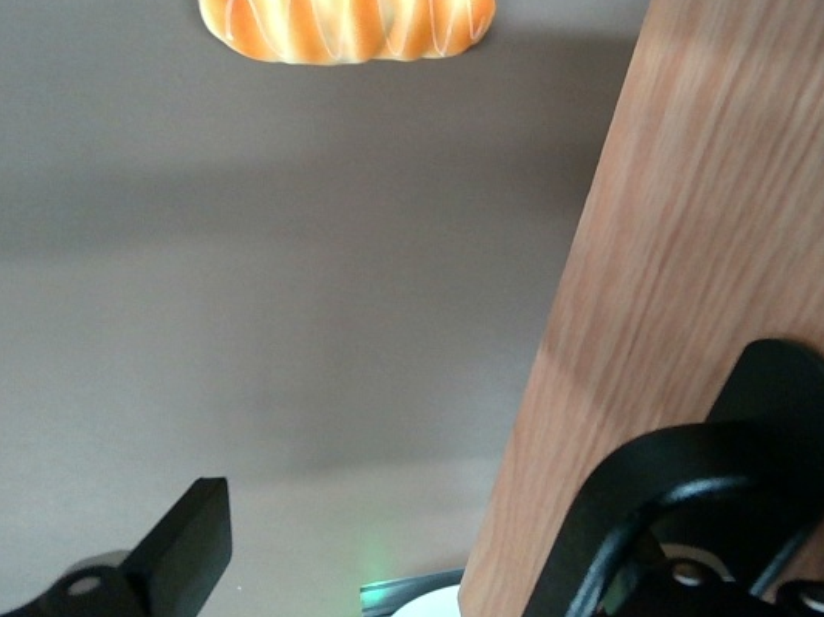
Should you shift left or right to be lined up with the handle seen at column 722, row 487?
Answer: right
